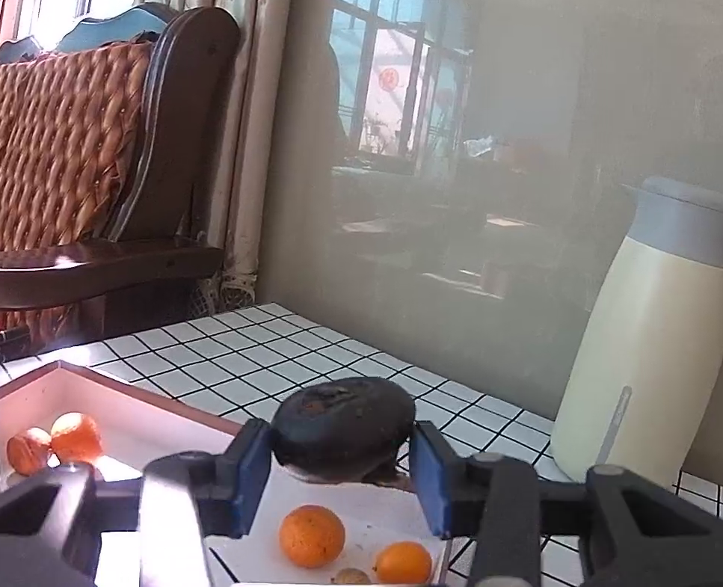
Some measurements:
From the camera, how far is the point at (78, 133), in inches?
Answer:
28.7 in.
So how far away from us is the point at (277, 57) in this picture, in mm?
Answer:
718 mm.
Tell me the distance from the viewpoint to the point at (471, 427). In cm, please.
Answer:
52.3 cm.
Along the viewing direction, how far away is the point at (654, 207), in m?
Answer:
0.400 m.
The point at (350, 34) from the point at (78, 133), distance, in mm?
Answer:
419 mm.
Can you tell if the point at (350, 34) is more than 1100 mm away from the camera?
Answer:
No.
